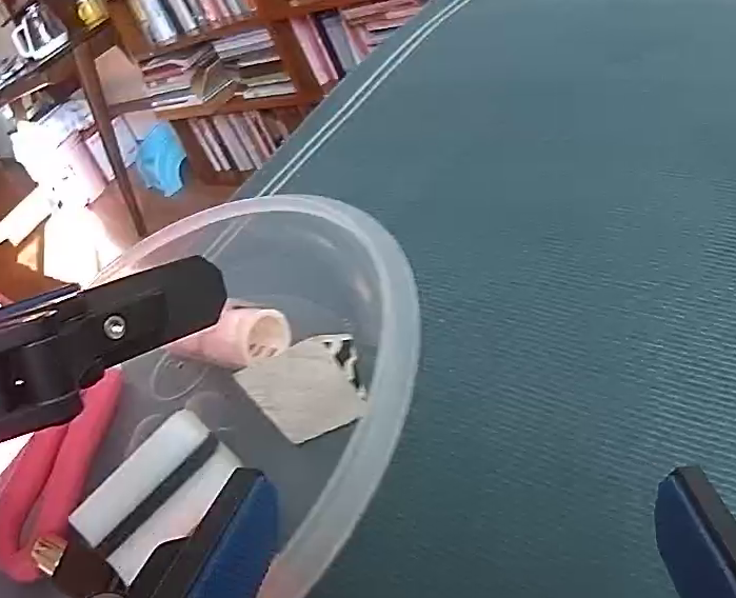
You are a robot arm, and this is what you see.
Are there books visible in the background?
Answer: Yes, books are visible on the wooden shelves in the background.
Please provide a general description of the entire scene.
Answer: A translucent round container holding several small items, including a pink cylindrical object and a pale, flat piece of material, rests on a dark teal surface. Parts of a black and blue gripper are visible at the left and along the lower edge. Wooden shelves filled with books stand in the sunlit background.
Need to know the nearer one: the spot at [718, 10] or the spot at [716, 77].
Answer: the spot at [716, 77]
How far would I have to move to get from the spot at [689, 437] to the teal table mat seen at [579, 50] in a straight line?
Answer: 257 mm
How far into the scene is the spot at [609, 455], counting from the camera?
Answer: 165 mm
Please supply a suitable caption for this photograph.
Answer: A gripper is positioned near a clear container of assorted items, with bookshelves in the background.
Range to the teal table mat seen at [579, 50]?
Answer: 336 mm
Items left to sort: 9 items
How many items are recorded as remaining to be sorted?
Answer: There are 9 items remaining to be sorted.
